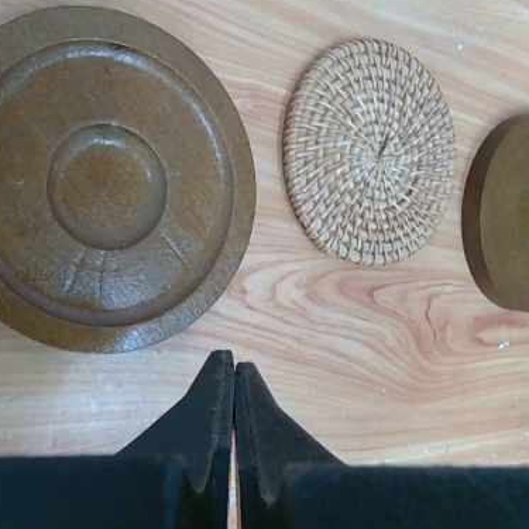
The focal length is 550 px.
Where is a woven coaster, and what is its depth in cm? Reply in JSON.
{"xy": [370, 140], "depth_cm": 24.0}
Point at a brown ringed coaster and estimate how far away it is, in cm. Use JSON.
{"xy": [88, 175], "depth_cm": 17.7}
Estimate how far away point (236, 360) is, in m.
0.22
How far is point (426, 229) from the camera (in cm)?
26.1
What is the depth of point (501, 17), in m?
0.28
